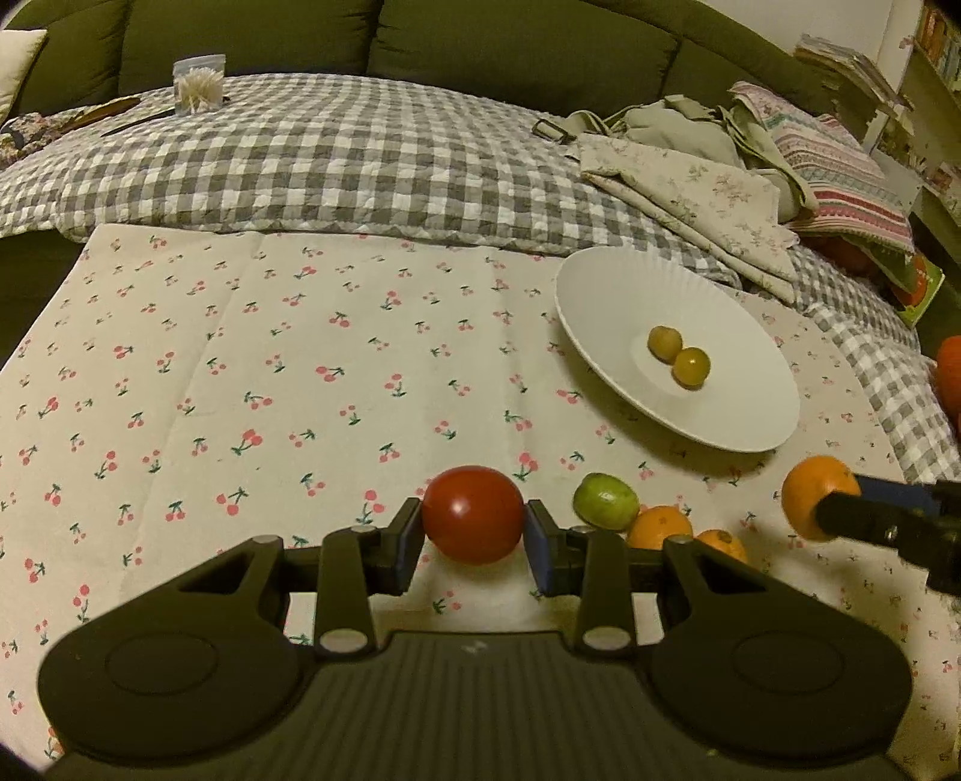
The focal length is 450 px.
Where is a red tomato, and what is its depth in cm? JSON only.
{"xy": [472, 510], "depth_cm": 14.5}
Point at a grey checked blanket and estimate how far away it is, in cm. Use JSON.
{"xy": [301, 150], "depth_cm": 33.6}
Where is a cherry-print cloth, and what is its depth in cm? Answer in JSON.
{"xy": [202, 394], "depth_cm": 22.9}
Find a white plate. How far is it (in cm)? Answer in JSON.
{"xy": [612, 294], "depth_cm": 34.0}
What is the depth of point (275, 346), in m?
0.26
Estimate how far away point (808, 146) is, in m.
0.48
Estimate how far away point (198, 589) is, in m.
0.07
